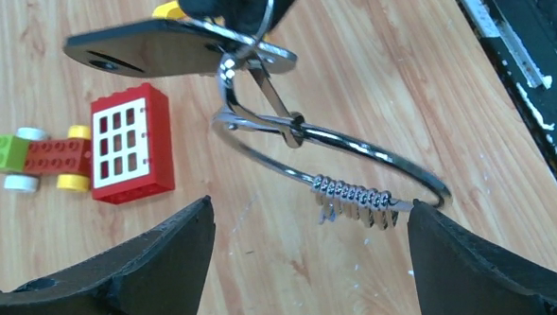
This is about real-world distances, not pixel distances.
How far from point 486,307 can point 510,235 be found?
23.7 centimetres

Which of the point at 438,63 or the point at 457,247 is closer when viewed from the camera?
the point at 457,247

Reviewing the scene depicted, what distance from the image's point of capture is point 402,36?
0.349m

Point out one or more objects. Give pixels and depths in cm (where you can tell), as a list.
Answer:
- small green-and-red brick car (35,158): 41.0 cm
- keyring (324,143)
- white window grid (131,143)

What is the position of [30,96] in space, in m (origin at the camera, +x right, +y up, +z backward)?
(-0.273, 0.068, -0.477)

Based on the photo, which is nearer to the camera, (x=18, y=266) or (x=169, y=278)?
(x=169, y=278)

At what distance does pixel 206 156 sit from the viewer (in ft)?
1.251

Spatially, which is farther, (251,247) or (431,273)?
(251,247)

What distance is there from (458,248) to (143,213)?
0.336 m

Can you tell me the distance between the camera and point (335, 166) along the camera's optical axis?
338mm

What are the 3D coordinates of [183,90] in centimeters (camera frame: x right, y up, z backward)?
(-9.1, 6.6, -41.0)

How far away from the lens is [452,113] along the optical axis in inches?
12.50

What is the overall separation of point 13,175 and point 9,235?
63mm

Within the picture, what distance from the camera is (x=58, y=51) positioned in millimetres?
483

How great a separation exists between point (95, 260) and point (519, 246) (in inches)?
11.15

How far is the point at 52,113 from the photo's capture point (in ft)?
1.507

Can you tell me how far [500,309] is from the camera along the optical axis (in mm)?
74

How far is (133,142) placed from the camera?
0.371 m
